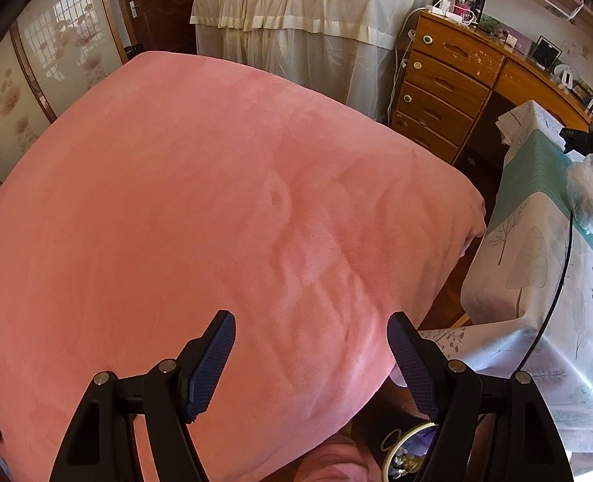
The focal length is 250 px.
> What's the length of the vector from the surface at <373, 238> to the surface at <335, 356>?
about 0.156 m
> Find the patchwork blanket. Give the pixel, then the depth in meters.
I'd need a view that shows the patchwork blanket, and this one doesn't.
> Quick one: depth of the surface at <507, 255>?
about 0.199 m
